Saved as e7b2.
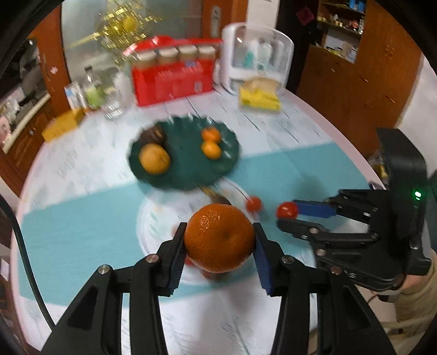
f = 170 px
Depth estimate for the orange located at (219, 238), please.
3.9 in.
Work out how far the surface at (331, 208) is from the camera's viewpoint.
6.1 in.
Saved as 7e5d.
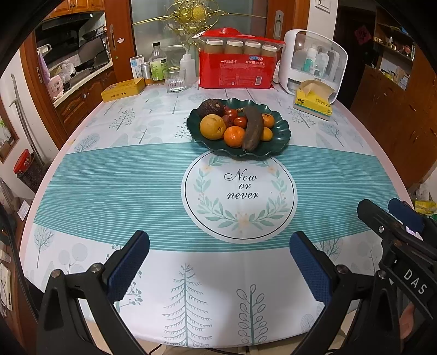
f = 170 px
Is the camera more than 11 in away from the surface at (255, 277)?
No.
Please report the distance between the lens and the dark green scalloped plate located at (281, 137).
13.8 in.
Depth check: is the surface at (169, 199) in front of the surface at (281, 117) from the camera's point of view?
Yes.
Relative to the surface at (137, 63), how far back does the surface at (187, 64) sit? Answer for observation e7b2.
2.8 in.
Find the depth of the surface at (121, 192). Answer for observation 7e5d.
10.7 in.
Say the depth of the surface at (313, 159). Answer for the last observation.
13.1 in.
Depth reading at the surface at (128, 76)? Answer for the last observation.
23.8 in.
